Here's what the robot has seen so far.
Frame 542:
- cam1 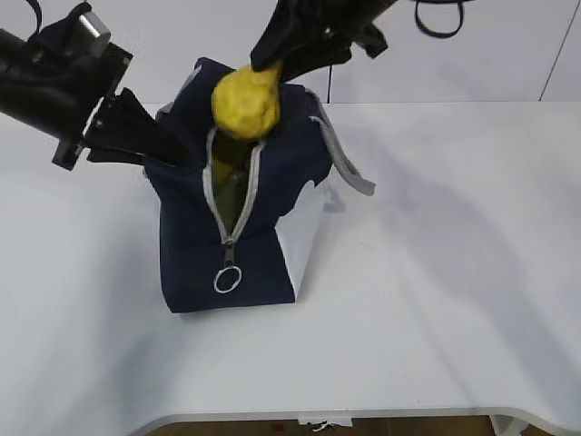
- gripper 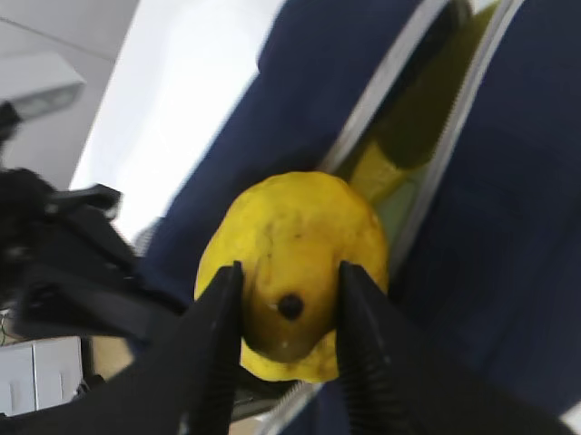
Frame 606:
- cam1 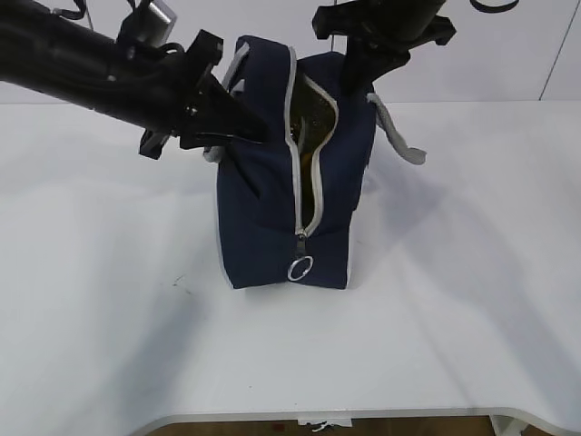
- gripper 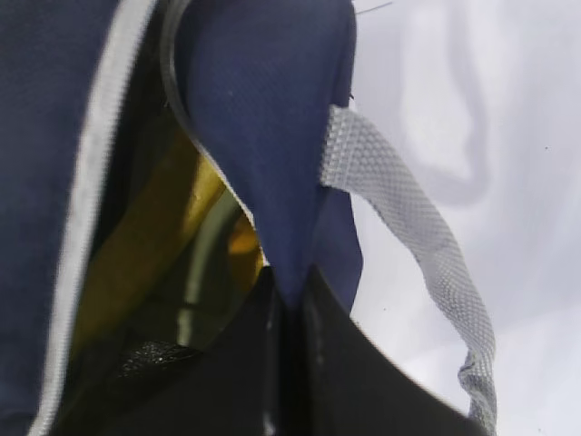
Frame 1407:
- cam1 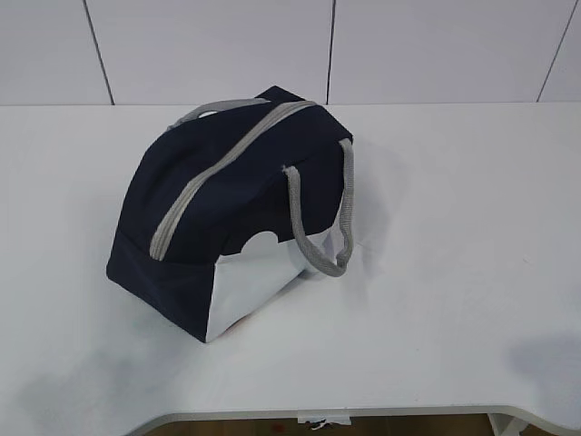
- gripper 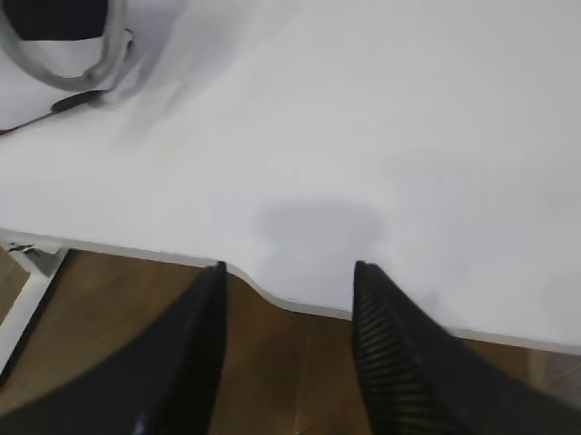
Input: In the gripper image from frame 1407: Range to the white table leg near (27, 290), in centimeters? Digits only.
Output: 118.3
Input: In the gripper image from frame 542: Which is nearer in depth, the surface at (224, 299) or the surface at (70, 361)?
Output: surface at (224, 299)
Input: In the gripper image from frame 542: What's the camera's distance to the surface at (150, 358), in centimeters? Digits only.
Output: 7.5
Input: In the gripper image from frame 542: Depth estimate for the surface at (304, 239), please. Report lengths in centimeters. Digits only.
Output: 11.1
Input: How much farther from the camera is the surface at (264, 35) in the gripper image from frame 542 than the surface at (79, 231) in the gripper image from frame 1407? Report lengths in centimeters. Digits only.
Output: 8.8
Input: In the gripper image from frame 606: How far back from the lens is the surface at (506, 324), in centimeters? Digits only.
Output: 29.5
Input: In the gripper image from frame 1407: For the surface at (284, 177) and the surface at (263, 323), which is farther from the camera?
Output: surface at (263, 323)
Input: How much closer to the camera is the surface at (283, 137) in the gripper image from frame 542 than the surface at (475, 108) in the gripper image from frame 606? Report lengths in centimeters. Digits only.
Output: 11.1
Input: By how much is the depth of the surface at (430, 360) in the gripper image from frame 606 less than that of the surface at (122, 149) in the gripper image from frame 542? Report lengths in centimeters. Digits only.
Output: 30.0
